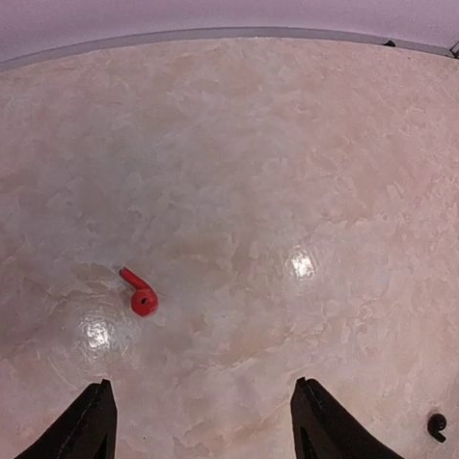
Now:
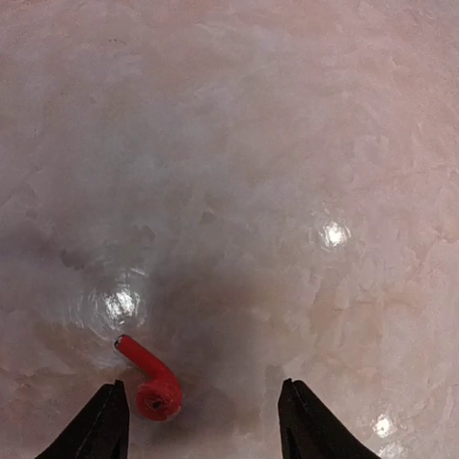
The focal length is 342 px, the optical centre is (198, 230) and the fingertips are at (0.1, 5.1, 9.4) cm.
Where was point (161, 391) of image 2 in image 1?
[146, 293]
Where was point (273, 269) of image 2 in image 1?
[209, 234]
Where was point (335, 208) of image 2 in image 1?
[247, 201]
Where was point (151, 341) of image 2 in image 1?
[139, 272]
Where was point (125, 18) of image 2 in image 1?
[121, 88]
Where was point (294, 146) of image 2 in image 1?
[223, 166]
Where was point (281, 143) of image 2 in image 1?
[215, 164]
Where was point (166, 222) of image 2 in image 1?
[147, 208]
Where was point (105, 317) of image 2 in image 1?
[113, 260]
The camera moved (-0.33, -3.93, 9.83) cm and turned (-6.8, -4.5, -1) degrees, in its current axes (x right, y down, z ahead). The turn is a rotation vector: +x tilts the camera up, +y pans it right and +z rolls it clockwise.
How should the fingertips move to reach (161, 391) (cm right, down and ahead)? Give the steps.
Match in image 1: (146, 293)
Lens distortion: too large to triangulate
Depth by eye ~ 10.1 cm
Right of the camera ~ -1.2 cm
Down from the camera ~ 5.2 cm
From the fingertips = (right, down, depth) - fingertips = (-1.2, 5.2, 10.1) - (0.1, 5.1, 9.4) = (-1.3, 0.1, 0.7) cm
Between the fingers? maybe
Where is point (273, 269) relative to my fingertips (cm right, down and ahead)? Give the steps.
Match in image 1: (209, 234)
Lens distortion: small
With the camera's turn undone = (209, 234) rotated by (6.8, 4.5, 1) degrees = (236, 194)
Parallax in y = 194 - 269 = -75 px
Pixels from centre = 194 - 230 = -36 px
Depth = (focal length * move down - pixels from centre * move ahead) / parallax = (342 * (-3.93) - (-36) * 9.83) / (-75) = (-1344.06 - (-353.88)) / (-75) = -990.18 / (-75) = 13.2 cm
Right of the camera = (x - centre x) * depth / focal length = (273 - 198) * 13.2 / 342 = 2.9 cm
Down from the camera = (y - centre y) * depth / focal length = (269 - 230) * 13.2 / 342 = 1.5 cm
From the fingertips = (right, down, depth) - fingertips = (2.9, 1.5, 13.2) - (0.1, 5.1, 9.4) = (2.8, -3.6, 3.8) cm
Between the fingers? no
